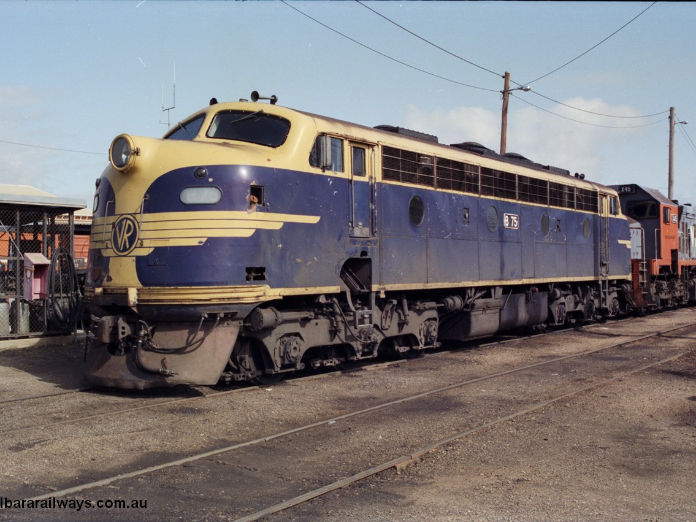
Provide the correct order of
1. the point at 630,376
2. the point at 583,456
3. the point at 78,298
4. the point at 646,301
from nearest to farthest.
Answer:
the point at 583,456 → the point at 630,376 → the point at 78,298 → the point at 646,301

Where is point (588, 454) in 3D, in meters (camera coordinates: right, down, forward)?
(2.44, 1.96, 6.65)

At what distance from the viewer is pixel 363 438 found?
23.9 feet

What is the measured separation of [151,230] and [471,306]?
23.5 ft

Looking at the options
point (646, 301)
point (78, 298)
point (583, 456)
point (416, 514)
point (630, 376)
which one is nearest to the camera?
point (416, 514)

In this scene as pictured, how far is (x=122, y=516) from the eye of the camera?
499 centimetres

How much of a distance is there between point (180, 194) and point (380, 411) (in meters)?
3.82

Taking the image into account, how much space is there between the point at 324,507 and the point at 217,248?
14.0 ft

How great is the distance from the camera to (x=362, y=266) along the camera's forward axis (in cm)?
1076

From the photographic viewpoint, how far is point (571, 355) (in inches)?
522

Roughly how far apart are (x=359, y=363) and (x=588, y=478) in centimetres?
658

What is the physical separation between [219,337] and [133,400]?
1.47 m

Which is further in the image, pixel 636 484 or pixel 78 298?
pixel 78 298

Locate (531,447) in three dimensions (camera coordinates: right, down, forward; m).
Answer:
(1.93, 1.96, 6.91)

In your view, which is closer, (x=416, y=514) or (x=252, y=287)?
(x=416, y=514)

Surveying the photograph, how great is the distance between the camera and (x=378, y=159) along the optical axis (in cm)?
1103

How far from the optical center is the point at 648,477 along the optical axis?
597cm

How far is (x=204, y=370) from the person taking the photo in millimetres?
8735

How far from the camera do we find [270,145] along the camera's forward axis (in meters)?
9.56

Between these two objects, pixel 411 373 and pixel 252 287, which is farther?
pixel 411 373

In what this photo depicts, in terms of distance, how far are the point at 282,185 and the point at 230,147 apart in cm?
87

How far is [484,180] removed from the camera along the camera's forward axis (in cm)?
1384

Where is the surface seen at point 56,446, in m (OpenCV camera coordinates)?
(-2.97, 1.89, 6.80)
